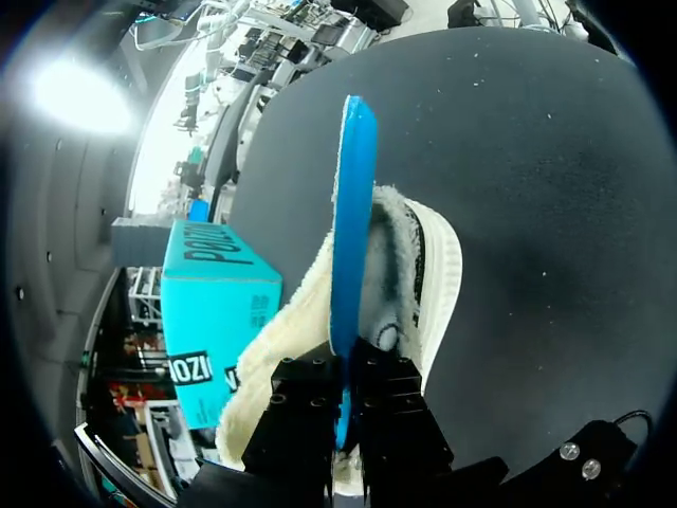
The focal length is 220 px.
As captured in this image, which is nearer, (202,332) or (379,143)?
(379,143)

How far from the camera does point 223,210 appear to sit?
44.52 inches

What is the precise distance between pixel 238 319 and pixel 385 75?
0.334m

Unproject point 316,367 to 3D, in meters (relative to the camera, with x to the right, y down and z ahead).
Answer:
(-0.012, 0.044, 0.084)

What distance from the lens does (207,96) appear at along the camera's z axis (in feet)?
8.949

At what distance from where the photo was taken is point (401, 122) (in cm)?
16.5

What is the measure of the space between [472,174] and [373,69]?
0.192m

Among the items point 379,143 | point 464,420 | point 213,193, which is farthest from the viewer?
point 213,193

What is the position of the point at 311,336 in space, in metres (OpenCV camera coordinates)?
(-0.019, 0.043, 0.121)

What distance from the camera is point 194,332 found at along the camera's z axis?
211 mm

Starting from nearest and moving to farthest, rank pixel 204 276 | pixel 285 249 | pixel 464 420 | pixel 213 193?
pixel 464 420
pixel 204 276
pixel 285 249
pixel 213 193

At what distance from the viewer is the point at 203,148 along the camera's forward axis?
126.96 inches

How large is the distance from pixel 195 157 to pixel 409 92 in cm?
461.7

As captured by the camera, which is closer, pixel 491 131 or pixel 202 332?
pixel 491 131

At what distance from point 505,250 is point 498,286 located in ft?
0.070

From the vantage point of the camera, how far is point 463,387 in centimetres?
11.4

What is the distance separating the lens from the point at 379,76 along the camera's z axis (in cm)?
18.7

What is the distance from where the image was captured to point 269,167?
37.0cm

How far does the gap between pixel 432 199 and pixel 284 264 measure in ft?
0.681

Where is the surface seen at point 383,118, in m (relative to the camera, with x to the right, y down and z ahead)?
(0.036, -0.136, 0.180)

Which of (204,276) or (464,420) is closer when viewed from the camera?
(464,420)

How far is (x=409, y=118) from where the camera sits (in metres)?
0.158

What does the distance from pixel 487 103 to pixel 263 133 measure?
1.567ft
